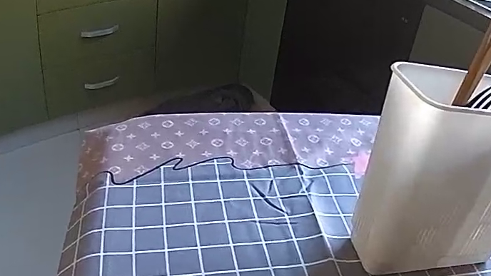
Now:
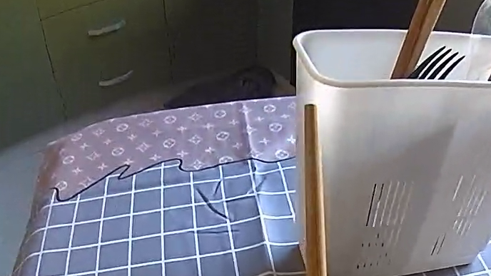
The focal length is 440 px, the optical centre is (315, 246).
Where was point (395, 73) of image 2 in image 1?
[455, 102]
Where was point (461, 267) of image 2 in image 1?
[478, 265]
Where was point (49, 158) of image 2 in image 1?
[92, 144]
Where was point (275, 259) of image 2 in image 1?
[334, 249]
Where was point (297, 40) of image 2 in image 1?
[395, 68]
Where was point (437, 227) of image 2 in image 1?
[472, 227]
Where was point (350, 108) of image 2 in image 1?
[441, 125]
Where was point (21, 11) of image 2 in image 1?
[19, 3]
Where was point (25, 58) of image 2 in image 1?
[16, 51]
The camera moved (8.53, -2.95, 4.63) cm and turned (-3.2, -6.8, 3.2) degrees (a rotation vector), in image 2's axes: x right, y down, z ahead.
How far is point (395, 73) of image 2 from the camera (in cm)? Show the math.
Match in image 1: (455, 102)
Lens distortion: too large to triangulate
Estimated depth ≈ 23.5 cm
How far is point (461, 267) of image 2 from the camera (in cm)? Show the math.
Match in image 1: (478, 265)
Lens distortion: too large to triangulate
Estimated depth ≈ 32.0 cm
